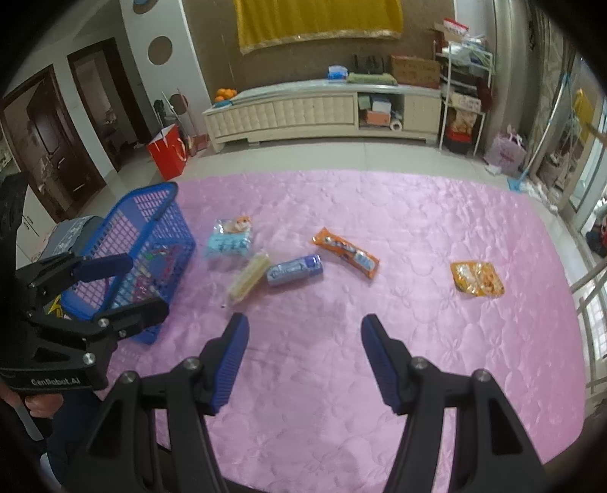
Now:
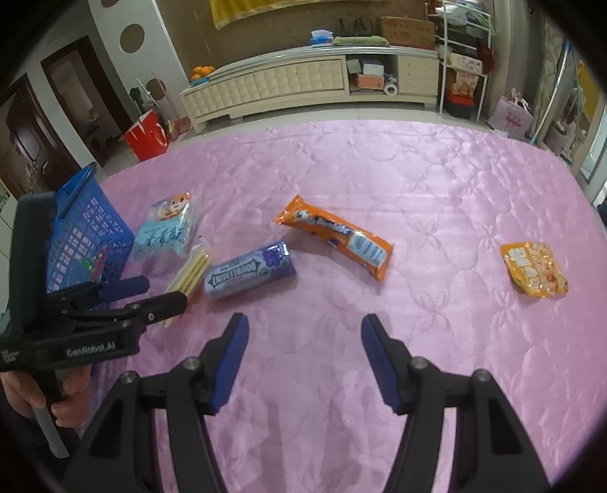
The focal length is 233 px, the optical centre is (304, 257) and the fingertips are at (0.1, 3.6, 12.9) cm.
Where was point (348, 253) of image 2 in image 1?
[353, 263]
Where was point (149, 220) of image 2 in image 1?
[216, 232]
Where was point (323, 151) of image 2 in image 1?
[339, 196]
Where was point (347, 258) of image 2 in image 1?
[352, 266]
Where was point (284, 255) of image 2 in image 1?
[318, 262]
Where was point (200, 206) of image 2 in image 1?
[253, 226]
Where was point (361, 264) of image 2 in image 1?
[360, 270]
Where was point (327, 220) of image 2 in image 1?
[342, 243]
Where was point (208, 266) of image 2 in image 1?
[270, 265]
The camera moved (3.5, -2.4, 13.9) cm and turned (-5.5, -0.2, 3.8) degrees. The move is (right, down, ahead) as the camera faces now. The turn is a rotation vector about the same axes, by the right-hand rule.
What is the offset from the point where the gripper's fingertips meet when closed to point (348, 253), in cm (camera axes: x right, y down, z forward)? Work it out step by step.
Match in image 1: (353, 263)
Lens distortion: small
With the camera's turn undone = (353, 263) rotated by (5.5, 0.2, -3.8) degrees = (354, 237)
Disparity in y = 237 − 253 = -16 px
Pixels from centre = 237 − 257 = -20 px
Depth = (focal length × move down − pixels from centre × move ahead) / disparity = (233 × (-2.4) − (-20) × 13.9) / (-16) = (-559.2 − (-278)) / (-16) = -281.2 / (-16) = 17.6 cm
Right of the camera = (x − centre x) × depth / focal length = (348 − 304) × 17.6 / 233 = 3.3 cm
Down from the camera = (y − centre y) × depth / focal length = (253 − 257) × 17.6 / 233 = -0.3 cm
Offset = (right, down, depth) − fingertips = (3.3, -0.3, 17.6) − (0.1, 3.6, 12.9) = (3.2, -3.9, 4.7) cm
Between the fingers? no
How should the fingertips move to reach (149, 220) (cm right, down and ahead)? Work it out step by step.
Match in image 1: (216, 232)
Lens distortion: too large to triangulate
Depth by eye ≈ 22.8 cm
Right of the camera ≈ -18.3 cm
Down from the camera ≈ -4.3 cm
Offset = (right, down, depth) − fingertips = (-18.3, -4.3, 22.8) − (0.1, 3.6, 12.9) = (-18.4, -7.9, 9.9) cm
Between the fingers? no
